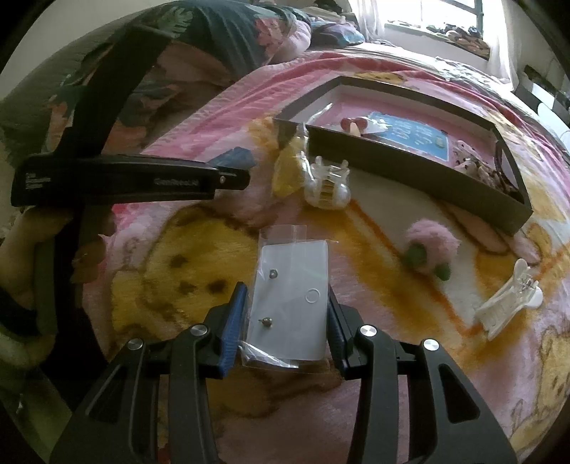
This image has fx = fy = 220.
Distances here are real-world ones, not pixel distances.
Operator: Any idea how far the point at (x=201, y=347) is from the point at (x=238, y=375)? Reply in plain English.
Robot: Roughly 2.2 inches.
Operator: how far between the point at (x=220, y=84) and the point at (x=236, y=245)
Reply in plain English.
Robot: Just about 22.4 inches.
Operator: Between the point at (x=349, y=153) and the point at (x=102, y=254), what's the distance? Reply in plain English.
Robot: About 8.9 inches apart.
Operator: Which has the larger distance to the camera, the point at (x=220, y=84) or the point at (x=349, y=153)? Reply in plain English.
Robot: the point at (x=220, y=84)
Operator: Please determine whether the point at (x=350, y=396) is closer to the camera than the point at (x=236, y=245).
Robot: yep
